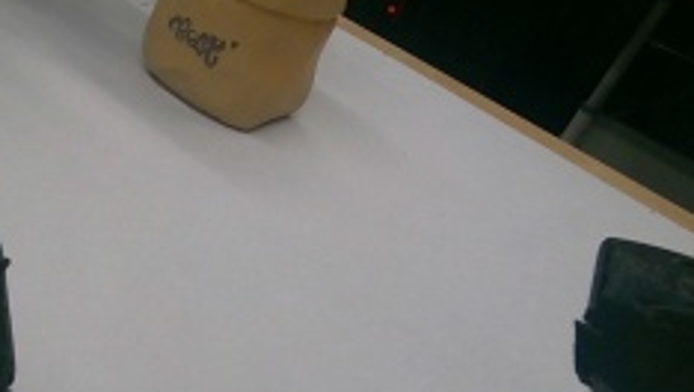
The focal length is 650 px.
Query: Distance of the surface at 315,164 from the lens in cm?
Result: 30.4 cm
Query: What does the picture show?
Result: A tan container-like object with dark lettering sits on a white tabletop, with dark gripper fingers at the left and right edges.
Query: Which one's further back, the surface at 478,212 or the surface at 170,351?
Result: the surface at 478,212
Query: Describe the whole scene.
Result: A white surface with a light wood-coloured edge fills most of the view, and a tan object with dark writing stands on it at the top, partly cut off. Dark gripper fingers show at the lower left and right edges. Beyond the table, the background at the upper right is mostly dark, with a small red light.
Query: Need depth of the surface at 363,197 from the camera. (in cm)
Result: 29.4 cm
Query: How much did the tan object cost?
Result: I can't tell its price from the photo.
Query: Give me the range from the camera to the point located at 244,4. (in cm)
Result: 27.1 cm
